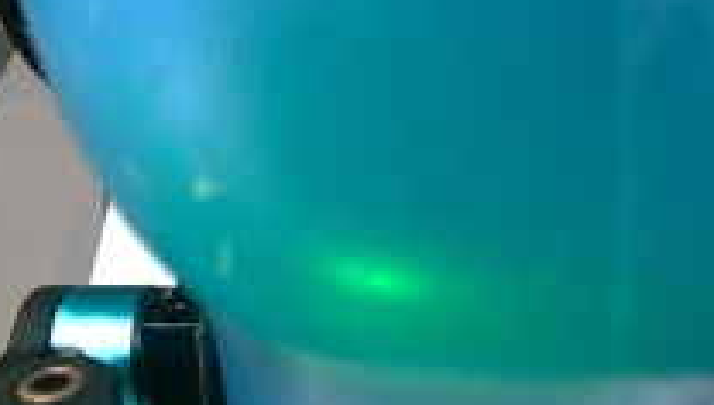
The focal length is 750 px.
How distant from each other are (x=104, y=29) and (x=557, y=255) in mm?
31

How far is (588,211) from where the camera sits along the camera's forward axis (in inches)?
1.75

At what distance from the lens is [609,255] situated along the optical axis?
4.6 centimetres

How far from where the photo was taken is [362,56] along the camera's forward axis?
4.2cm

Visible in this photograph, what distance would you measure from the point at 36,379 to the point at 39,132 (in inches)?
61.96

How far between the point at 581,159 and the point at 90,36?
0.103ft

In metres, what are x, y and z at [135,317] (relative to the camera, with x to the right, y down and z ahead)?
(-0.025, 0.013, 0.084)

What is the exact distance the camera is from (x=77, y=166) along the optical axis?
142.9 cm

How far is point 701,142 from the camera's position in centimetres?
4.3

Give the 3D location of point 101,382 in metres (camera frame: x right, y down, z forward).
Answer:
(-0.024, 0.017, 0.070)

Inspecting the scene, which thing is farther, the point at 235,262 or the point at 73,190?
the point at 73,190

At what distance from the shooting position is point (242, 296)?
52 millimetres

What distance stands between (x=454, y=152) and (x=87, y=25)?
2.5cm

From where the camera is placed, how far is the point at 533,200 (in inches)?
1.74

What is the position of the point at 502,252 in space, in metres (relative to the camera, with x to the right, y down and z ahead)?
(0.009, 0.003, 0.046)

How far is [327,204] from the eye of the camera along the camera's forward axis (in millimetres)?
46

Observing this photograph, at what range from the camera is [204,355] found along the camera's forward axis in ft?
0.268

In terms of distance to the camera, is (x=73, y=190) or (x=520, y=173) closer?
(x=520, y=173)

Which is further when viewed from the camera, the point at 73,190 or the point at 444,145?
the point at 73,190
